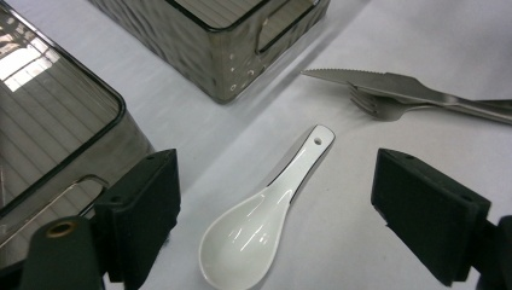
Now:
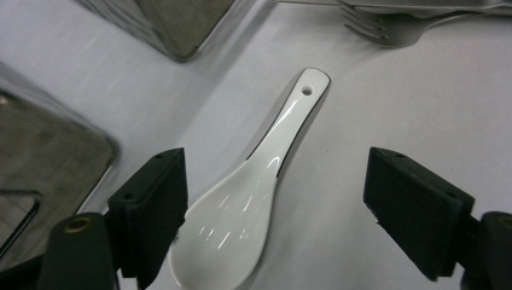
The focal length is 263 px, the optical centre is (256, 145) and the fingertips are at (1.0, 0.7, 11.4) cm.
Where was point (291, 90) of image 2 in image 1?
[306, 138]
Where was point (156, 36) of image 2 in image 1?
[211, 82]
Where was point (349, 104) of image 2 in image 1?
[347, 156]
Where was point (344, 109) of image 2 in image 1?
[344, 159]
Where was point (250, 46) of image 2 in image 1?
[276, 101]
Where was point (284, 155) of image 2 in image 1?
[296, 187]
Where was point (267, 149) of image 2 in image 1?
[285, 180]
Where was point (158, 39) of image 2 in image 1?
[212, 84]
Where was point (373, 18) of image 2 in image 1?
[369, 97]
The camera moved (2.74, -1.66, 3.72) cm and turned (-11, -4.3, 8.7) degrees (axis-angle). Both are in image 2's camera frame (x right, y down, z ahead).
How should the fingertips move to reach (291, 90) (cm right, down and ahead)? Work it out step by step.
Match in image 1: (306, 138)
Lens distortion: small
With the camera's turn undone = (306, 138) rotated by (11, 4.3, -8.7) degrees = (323, 77)
Parallax in x = 323 − 291 = 32 px
Pixels from centre = 323 − 256 = 67 px
Depth = (focal length × move right − pixels from centre × move ahead) ÷ parallax = (263 × 2.74 − 67 × 3.72) ÷ 32 = (720.62 − 249.24) ÷ 32 = 471.38 ÷ 32 = 14.7 cm
Right of the camera = (x − centre x) × depth ÷ focal length = (291 − 256) × 14.7 ÷ 263 = 2.0 cm
Down from the camera = (y − centre y) × depth ÷ focal length = (90 − 145) × 14.7 ÷ 263 = -3.1 cm
From the fingertips = (right, down, depth) − fingertips = (2.0, -3.1, 14.7) − (1.0, 0.7, 11.4) = (1.0, -3.8, 3.3) cm
Between the fingers? no
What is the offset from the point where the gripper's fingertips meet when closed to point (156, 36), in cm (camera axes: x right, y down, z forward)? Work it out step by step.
Match in image 1: (211, 82)
Lens distortion: small
With the camera's turn undone = (211, 82) rotated by (11, 4.3, -8.7) degrees = (215, 33)
Parallax in x = 215 − 156 = 59 px
Pixels from centre = 215 − 256 = -41 px
Depth = (focal length × move right − pixels from centre × move ahead) ÷ parallax = (263 × 2.74 − (-41) × 3.72) ÷ 59 = (720.62 − (-152.52)) ÷ 59 = 873.14 ÷ 59 = 14.8 cm
Right of the camera = (x − centre x) × depth ÷ focal length = (156 − 256) × 14.8 ÷ 263 = -5.6 cm
Down from the camera = (y − centre y) × depth ÷ focal length = (36 − 145) × 14.8 ÷ 263 = -6.1 cm
From the fingertips = (right, down, depth) − fingertips = (-5.6, -6.1, 14.8) − (1.0, 0.7, 11.4) = (-6.6, -6.8, 3.4) cm
Between the fingers? no
